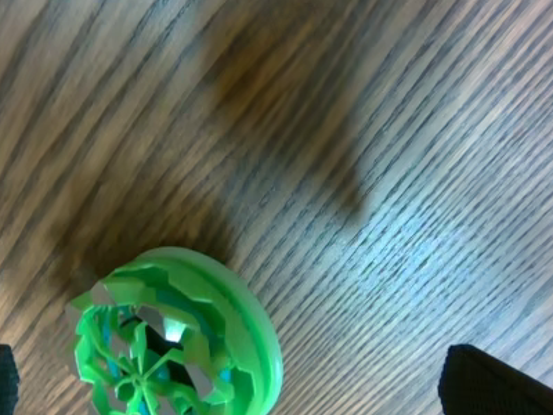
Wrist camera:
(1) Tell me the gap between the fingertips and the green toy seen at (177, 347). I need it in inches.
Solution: roughly 0.4in
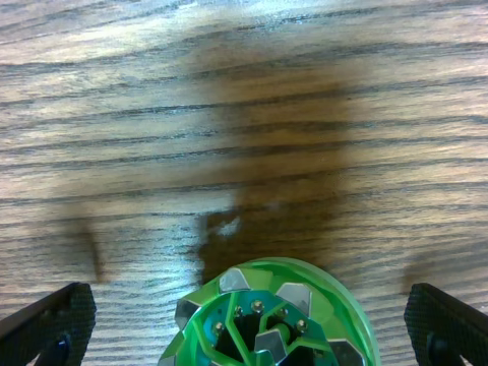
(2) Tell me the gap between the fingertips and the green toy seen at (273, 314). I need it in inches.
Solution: roughly 0.9in
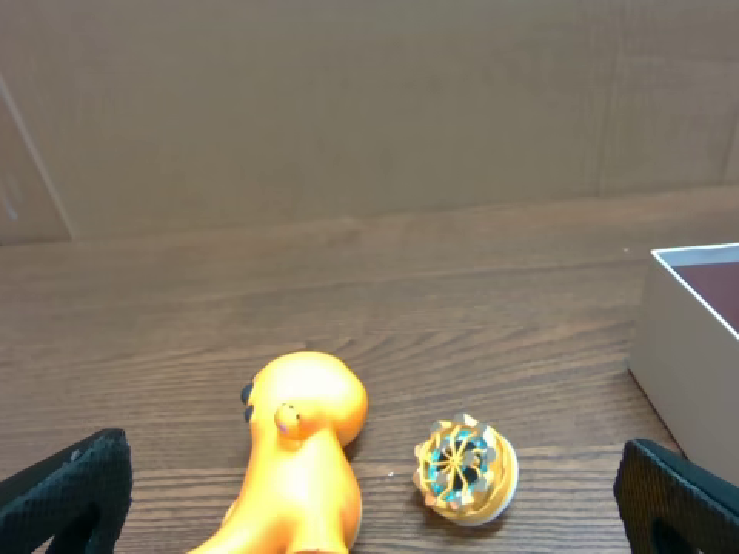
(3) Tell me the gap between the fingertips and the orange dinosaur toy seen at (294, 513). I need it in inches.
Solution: roughly 5.0in
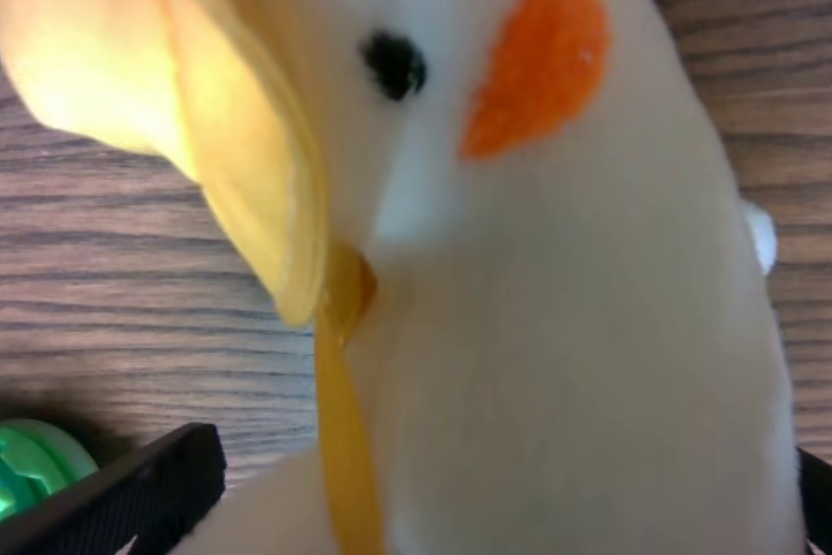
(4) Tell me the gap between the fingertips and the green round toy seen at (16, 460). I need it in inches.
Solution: roughly 4.1in
